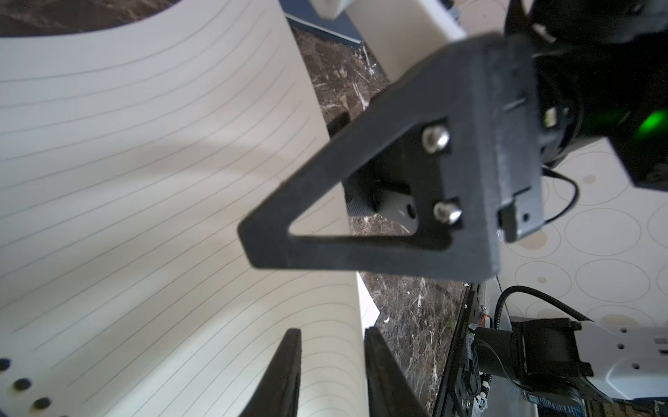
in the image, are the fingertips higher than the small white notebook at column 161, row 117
no
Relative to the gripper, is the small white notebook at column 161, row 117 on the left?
yes
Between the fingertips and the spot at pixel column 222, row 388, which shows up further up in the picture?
the fingertips
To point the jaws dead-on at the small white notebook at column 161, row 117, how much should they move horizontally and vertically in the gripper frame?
9.6cm to the left and 7.1cm up
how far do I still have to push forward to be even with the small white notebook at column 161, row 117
7.7cm
